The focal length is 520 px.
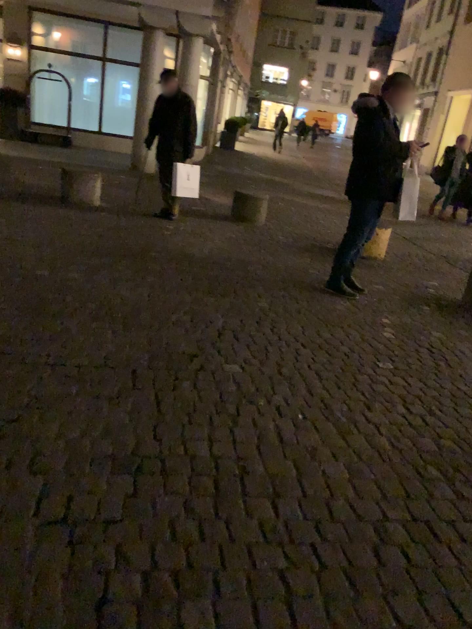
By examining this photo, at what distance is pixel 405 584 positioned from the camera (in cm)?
157

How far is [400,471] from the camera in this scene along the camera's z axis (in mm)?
2123

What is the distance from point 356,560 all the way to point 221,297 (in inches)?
98.3

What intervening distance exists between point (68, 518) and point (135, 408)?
0.70m

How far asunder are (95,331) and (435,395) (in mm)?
1945

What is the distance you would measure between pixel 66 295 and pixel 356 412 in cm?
207

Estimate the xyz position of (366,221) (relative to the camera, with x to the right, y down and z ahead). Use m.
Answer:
(1.07, -0.71, 4.25)

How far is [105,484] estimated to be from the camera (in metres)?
1.78

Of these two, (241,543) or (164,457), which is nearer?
(241,543)

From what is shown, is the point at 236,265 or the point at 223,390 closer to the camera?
the point at 223,390

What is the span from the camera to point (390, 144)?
4.03 m

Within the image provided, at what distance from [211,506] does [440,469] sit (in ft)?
3.38

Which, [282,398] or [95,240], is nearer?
[282,398]

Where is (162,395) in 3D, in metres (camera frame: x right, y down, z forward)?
(-0.34, 0.41, 2.41)

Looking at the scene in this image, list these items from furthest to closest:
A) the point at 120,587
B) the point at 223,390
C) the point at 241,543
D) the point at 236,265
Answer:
the point at 236,265
the point at 223,390
the point at 241,543
the point at 120,587

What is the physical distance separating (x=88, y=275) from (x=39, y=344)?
132 centimetres

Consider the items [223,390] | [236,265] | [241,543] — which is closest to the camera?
[241,543]

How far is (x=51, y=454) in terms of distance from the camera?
6.17ft

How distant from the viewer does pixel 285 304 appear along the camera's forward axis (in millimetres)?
3979

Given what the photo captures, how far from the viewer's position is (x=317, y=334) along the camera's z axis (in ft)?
11.5

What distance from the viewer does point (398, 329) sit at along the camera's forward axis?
387 cm

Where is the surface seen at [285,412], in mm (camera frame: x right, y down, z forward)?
(235, 495, 2438)

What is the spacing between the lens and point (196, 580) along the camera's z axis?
1.47 m
